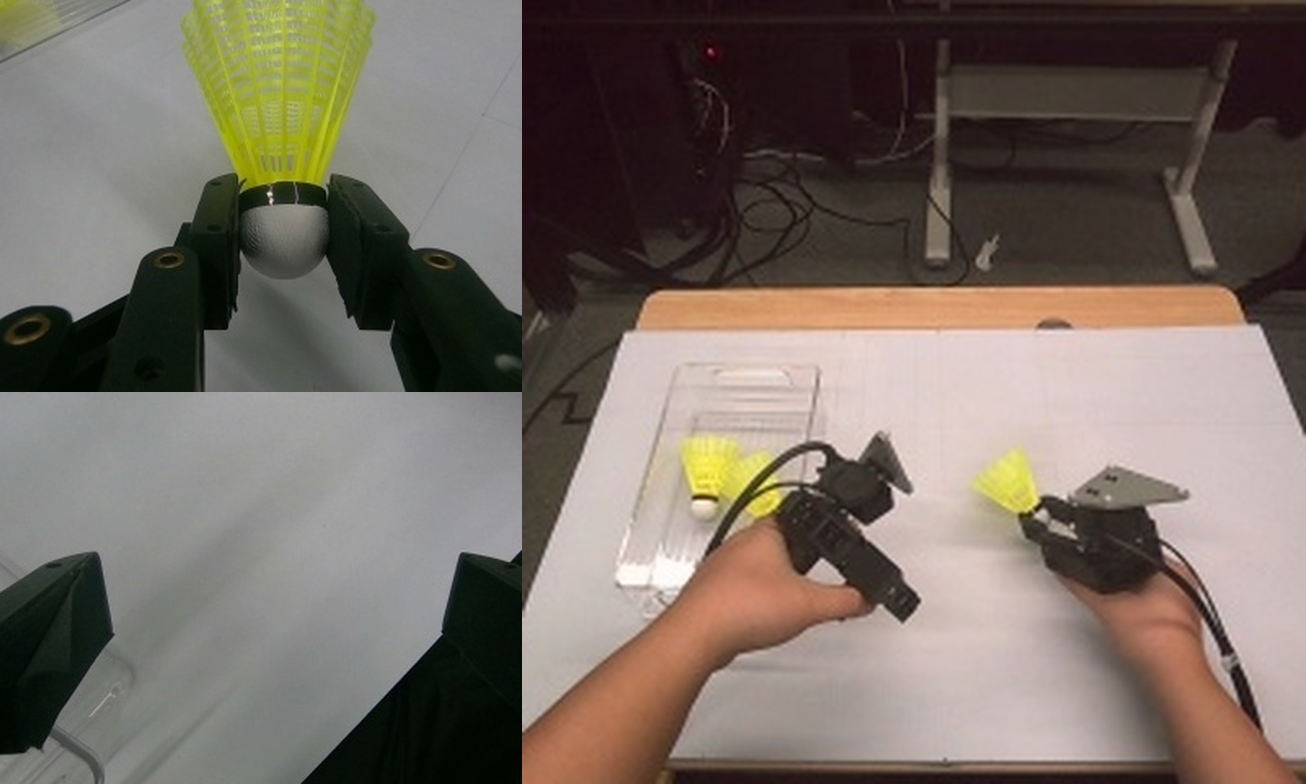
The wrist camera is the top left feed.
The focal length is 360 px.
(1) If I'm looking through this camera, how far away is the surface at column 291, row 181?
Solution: Around 82 mm.
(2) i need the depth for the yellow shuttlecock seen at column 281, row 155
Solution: Close to 86 mm.
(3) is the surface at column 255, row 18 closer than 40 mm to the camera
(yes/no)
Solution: No.
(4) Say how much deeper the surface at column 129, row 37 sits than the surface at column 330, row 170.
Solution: Looks like 72 mm.
